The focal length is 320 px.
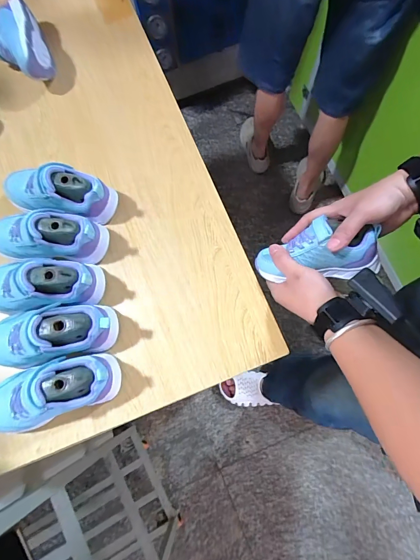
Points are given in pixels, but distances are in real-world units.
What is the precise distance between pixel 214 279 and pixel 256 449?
33.99 inches

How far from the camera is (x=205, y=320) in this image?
0.448 meters

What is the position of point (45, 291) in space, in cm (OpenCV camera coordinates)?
(-20.2, 1.4, 40.1)

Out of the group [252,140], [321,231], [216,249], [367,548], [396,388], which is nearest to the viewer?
[396,388]

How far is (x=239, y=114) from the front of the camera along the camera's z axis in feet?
4.750

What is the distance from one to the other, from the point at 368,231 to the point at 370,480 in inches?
40.17

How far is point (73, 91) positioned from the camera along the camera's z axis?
542 mm

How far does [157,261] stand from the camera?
47.1cm

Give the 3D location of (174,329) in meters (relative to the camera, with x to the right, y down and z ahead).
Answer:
(-0.048, 0.068, 0.444)

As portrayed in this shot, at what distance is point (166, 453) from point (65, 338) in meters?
0.863

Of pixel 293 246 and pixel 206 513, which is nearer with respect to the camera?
pixel 293 246

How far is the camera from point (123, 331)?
447 millimetres

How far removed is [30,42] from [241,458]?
3.905 ft

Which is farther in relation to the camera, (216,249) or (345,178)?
(345,178)

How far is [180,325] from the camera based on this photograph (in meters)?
0.446

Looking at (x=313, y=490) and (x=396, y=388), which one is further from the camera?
(x=313, y=490)

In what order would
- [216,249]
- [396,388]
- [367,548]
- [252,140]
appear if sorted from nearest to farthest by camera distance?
[396,388]
[216,249]
[367,548]
[252,140]

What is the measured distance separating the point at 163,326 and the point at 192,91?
1.257 meters

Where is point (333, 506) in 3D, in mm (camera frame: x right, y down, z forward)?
(400, 734, 1049)

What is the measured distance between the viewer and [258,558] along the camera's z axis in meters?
1.018

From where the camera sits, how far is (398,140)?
1.054 m

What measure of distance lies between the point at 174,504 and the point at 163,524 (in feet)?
0.357

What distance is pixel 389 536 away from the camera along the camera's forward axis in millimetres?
1019
